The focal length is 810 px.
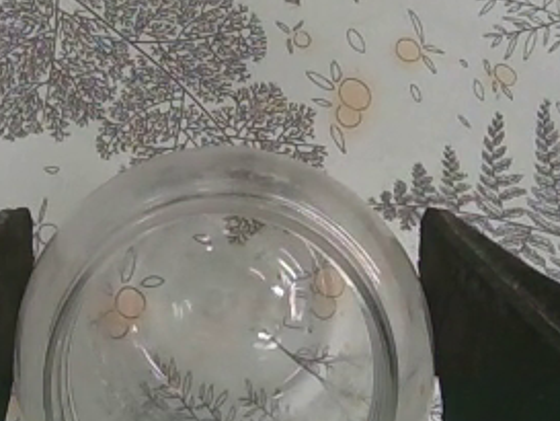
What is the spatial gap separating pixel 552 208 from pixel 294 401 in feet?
0.540

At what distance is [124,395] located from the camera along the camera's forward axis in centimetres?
13.0

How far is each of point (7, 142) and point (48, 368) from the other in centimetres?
12.7

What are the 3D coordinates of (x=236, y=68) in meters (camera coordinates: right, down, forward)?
(-0.014, -0.045, 0.253)

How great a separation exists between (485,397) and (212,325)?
43mm

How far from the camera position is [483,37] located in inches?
10.59

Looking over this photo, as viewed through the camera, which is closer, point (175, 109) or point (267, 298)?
point (267, 298)

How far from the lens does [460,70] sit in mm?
267

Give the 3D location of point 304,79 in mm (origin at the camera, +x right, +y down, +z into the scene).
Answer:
(8, -42, 257)

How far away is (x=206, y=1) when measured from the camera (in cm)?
25.4

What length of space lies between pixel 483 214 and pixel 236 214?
0.486ft

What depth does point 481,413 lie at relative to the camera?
117 mm

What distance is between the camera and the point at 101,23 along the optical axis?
247mm

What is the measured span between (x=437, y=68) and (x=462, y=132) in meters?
0.022

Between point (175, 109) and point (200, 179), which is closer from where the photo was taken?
point (200, 179)

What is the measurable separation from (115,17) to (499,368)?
18.1 cm

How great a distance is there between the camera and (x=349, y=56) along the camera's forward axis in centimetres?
26.0

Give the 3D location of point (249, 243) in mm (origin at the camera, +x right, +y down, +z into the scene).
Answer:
(-5, 5, 133)

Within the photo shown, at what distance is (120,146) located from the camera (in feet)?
0.803

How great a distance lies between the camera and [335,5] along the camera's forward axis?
261mm

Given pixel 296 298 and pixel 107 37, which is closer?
pixel 296 298
